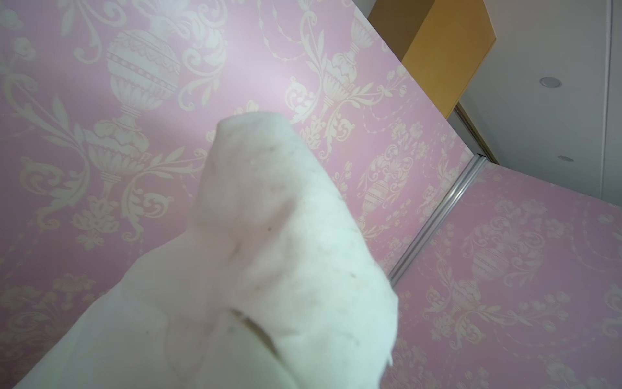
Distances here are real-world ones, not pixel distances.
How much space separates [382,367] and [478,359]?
80.4 cm

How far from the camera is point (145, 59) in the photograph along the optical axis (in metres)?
0.300

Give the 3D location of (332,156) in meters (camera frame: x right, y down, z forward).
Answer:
(0.053, -0.075, 0.502)

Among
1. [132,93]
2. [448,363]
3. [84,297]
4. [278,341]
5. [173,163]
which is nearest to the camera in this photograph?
[278,341]

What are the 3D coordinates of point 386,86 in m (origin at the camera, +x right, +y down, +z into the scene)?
(0.173, -0.220, 0.489)

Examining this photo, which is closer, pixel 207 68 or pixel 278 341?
pixel 278 341

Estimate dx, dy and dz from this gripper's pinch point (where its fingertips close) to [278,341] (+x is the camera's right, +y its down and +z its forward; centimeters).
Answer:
(-1.0, 0.0, -1.5)

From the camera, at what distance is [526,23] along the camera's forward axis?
1401 millimetres

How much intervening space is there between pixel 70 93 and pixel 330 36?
1.284ft

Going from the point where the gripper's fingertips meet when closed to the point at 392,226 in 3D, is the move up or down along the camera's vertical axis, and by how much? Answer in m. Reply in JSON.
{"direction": "down", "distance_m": 0.059}

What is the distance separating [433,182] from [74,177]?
2.833 feet

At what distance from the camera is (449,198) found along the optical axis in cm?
78.4

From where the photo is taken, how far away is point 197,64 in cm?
32.7

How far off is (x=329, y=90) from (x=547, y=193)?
0.689 m

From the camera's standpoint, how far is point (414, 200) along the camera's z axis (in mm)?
721

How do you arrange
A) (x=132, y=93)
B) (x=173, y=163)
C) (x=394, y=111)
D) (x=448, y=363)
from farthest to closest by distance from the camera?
1. (x=448, y=363)
2. (x=394, y=111)
3. (x=173, y=163)
4. (x=132, y=93)

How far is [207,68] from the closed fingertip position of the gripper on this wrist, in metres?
0.365

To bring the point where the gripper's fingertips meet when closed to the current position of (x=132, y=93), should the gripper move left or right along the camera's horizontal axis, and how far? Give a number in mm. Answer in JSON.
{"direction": "left", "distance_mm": 250}

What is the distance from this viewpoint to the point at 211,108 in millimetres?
358

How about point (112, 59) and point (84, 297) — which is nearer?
point (112, 59)

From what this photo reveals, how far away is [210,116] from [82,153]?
0.180 metres

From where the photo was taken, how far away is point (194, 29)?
1.016 feet

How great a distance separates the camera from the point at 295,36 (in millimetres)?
369

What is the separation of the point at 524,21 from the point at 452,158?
1.454 meters

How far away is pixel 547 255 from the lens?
0.585m

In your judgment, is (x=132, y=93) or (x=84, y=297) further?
(x=84, y=297)

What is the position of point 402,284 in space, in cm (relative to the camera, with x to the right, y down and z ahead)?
(35.9, 33.5, 84.1)
